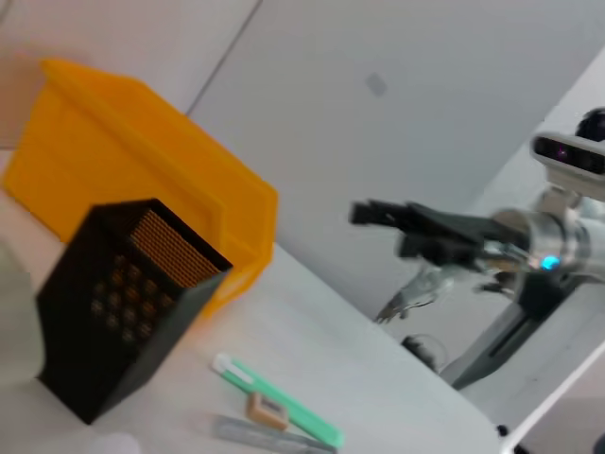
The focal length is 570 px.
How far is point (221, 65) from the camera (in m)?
0.818
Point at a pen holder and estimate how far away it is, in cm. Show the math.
Position in the image: (135, 274)
Endpoints: (49, 388), (178, 217)
Span in pixels = √((178 - 49)² + (388 - 217)²) = 214 px
Actual span ≈ 12.9 cm
Depth = focal length × actual span / span in pixels = 570 × 12.9 / 214 = 34.4 cm
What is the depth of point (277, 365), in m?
0.538
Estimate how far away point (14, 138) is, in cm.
54.8
